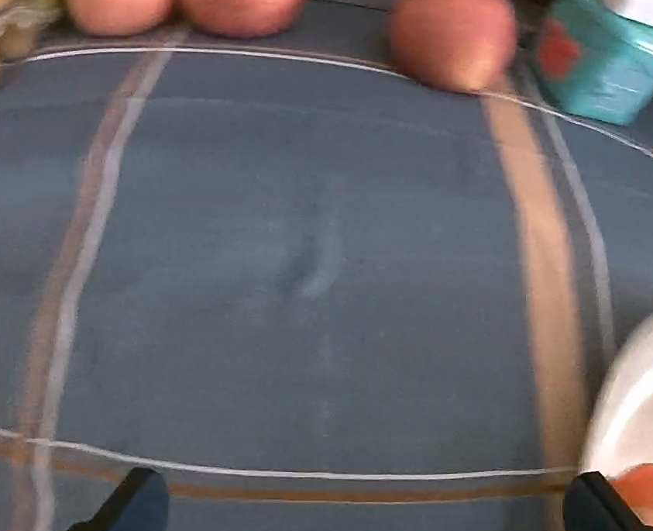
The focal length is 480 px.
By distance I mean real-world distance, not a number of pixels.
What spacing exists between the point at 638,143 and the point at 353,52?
0.689ft

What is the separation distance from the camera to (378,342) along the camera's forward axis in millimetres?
173

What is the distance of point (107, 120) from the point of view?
21.1cm

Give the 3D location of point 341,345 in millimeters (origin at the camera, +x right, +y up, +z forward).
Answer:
(6, -29, 170)

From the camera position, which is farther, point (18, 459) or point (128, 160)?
point (128, 160)

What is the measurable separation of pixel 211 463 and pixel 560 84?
0.993ft

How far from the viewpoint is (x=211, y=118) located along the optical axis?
0.718 ft

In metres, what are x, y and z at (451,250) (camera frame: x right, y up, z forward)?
(0.053, 0.007, 0.197)

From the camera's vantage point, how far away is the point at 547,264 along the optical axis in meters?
0.200

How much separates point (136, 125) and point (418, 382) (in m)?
0.174

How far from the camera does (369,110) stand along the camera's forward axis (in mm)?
238

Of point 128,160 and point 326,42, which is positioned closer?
point 128,160

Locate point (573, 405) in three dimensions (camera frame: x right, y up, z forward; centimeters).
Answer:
(10.1, -5.5, 16.9)

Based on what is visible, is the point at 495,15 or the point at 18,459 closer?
the point at 18,459

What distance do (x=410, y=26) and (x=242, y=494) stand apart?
0.784 ft

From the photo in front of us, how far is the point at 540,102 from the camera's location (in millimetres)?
278

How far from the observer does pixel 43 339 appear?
154 millimetres

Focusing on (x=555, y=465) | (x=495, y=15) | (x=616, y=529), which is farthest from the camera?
(x=495, y=15)

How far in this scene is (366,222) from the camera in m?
0.199

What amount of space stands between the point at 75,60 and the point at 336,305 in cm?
21.4

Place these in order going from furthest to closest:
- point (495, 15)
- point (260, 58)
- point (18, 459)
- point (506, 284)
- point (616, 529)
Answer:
point (260, 58) > point (495, 15) > point (506, 284) > point (18, 459) > point (616, 529)

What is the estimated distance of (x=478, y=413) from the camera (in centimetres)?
16.4

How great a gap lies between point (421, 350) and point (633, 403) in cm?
10.1
